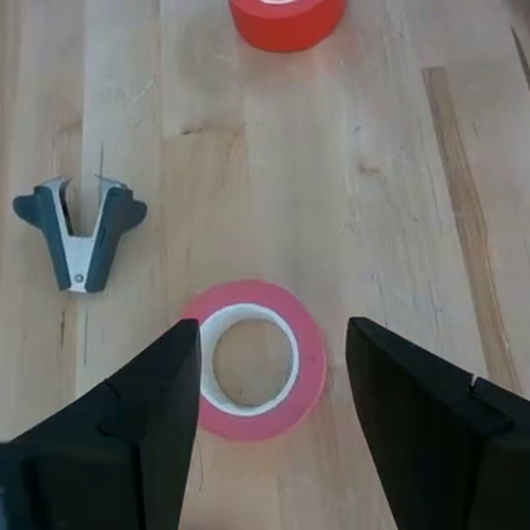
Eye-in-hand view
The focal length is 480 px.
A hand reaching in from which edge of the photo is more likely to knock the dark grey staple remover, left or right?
left
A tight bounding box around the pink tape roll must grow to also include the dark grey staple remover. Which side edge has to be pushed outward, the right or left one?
left
